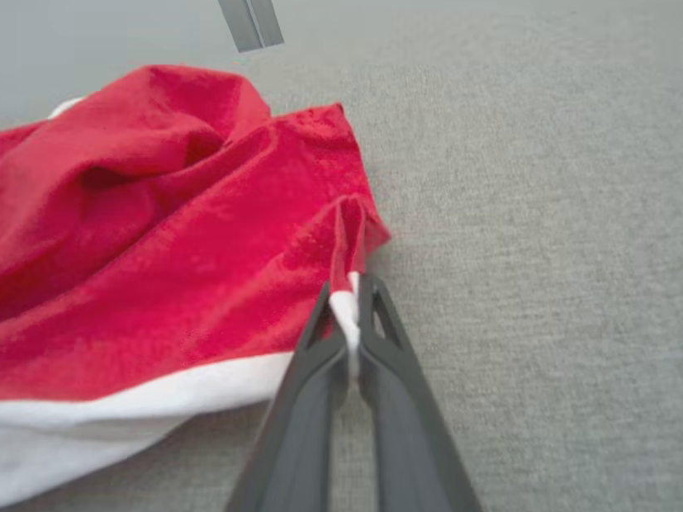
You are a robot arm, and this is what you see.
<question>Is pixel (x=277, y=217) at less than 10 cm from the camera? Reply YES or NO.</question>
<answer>NO</answer>
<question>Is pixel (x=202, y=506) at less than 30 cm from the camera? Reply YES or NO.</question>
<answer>YES</answer>
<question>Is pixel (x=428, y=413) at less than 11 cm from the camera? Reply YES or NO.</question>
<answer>YES</answer>
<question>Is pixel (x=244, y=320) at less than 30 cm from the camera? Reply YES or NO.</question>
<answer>YES</answer>
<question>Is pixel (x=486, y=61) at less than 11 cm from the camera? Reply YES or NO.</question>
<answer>NO</answer>
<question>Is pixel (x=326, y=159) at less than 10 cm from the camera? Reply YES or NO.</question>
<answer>NO</answer>
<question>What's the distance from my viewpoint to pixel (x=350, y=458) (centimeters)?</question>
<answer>11.4 cm</answer>
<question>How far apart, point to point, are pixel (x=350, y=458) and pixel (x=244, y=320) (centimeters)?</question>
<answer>5.2 cm</answer>
